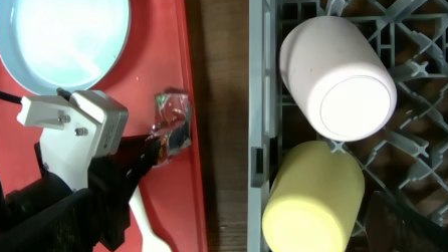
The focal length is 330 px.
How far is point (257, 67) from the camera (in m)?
0.231
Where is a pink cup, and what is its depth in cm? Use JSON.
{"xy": [340, 92], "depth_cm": 19.5}
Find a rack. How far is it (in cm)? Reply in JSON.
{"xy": [435, 58], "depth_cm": 28.0}
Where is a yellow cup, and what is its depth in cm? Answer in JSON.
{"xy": [309, 203], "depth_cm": 21.0}
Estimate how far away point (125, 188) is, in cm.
25.5
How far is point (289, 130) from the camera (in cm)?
31.5
